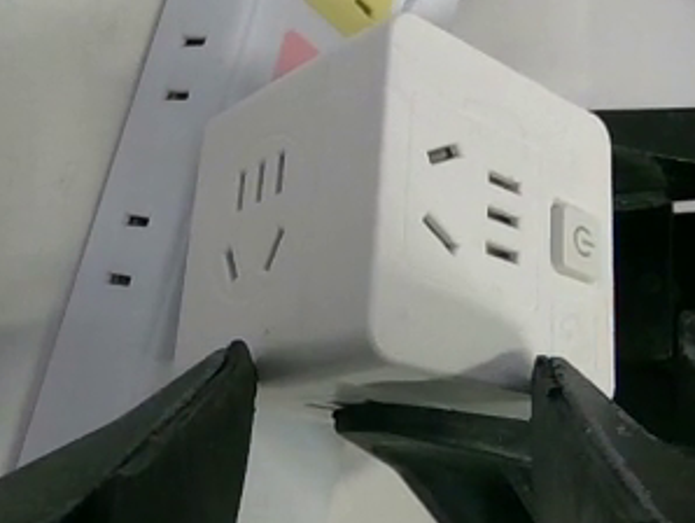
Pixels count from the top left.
Q1. the depth at the point at (507, 465)?
A1. ~17.9 cm

Q2. Camera distance of the point at (236, 157)?
A2. ~17.9 cm

Q3. Guess how far the point at (24, 374) is from the lens.
A3. ~19.8 cm

Q4. i need the depth for the point at (164, 472)
A4. ~10.5 cm

Q5. Need to know the nearer one: the point at (474, 272) or the point at (117, 272).
A5. the point at (474, 272)

Q6. Measure how far the point at (164, 472) and the point at (24, 374) are from each other.
A6. ~10.4 cm

Q7. what is distance of the point at (402, 302) to the camera
A7. ~14.0 cm

